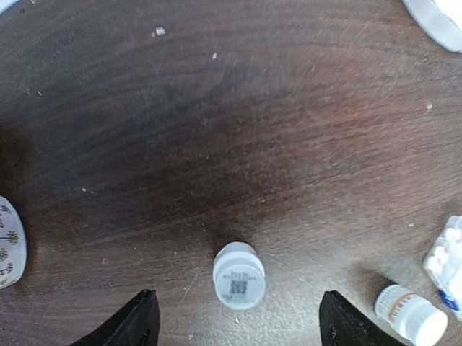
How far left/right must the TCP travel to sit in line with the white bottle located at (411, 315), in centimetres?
right by 11.9 centimetres

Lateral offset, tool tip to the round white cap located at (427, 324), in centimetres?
right by 12.4 centimetres

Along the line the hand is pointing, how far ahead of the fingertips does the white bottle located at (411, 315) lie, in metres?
0.009 metres

